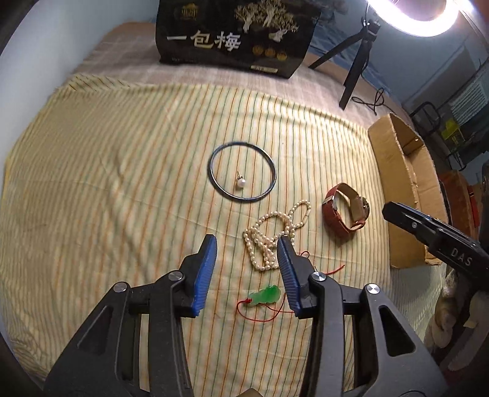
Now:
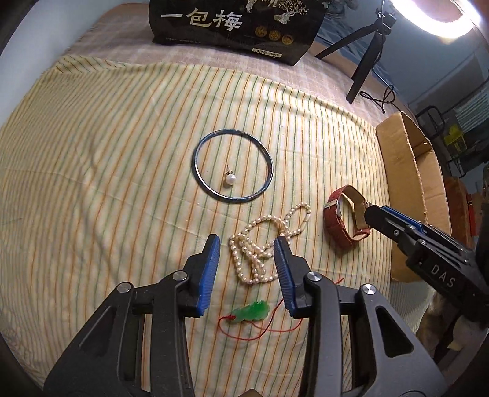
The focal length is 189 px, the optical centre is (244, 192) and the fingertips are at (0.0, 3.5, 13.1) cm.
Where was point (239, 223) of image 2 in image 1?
[250, 219]
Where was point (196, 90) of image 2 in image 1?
[205, 108]
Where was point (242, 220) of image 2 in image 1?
[253, 216]
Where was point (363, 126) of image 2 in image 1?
[355, 130]
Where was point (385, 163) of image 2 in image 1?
[377, 161]
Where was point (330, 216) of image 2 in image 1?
[327, 210]
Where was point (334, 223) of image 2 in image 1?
[331, 216]
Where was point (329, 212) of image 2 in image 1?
[327, 207]
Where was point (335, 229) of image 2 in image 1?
[333, 221]
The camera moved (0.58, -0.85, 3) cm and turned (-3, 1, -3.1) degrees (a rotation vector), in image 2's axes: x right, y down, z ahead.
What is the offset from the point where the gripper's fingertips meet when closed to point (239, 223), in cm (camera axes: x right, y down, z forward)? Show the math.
Same point in image 1: (250, 219)
Lens distortion: small
With the camera's turn undone = (250, 219) rotated by (3, -1, 3.1) degrees = (245, 209)
Parallax in y = 209 - 223 = -14 px
Pixels from centre = 209 - 192 = 17 px
Depth = (focal length × move down - pixels from centre × move ahead) / parallax = (189 × (-0.85) - 17 × 3) / (-14) = (-160.65 - 51) / (-14) = -211.65 / (-14) = 15.1 cm
Right of the camera = (x - centre x) × depth / focal length = (239 - 244) × 15.1 / 189 = -0.4 cm
Down from the camera = (y - centre y) × depth / focal length = (223 - 192) × 15.1 / 189 = 2.5 cm
Offset = (right, down, depth) - fingertips = (-0.4, 2.5, 15.1) - (0.0, 3.5, 13.1) = (-0.4, -1.0, 2.0) cm
Between the fingers? no
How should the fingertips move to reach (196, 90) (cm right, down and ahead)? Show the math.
Same point in image 1: (205, 108)
Lens distortion: too large to triangulate
Depth by eye ≈ 17.4 cm
Right of the camera ≈ -5.1 cm
Down from the camera ≈ -10.8 cm
Offset = (right, down, depth) - fingertips = (-5.1, -10.8, 17.4) - (0.0, 3.5, 13.1) = (-5.1, -14.3, 4.3) cm
Between the fingers? no
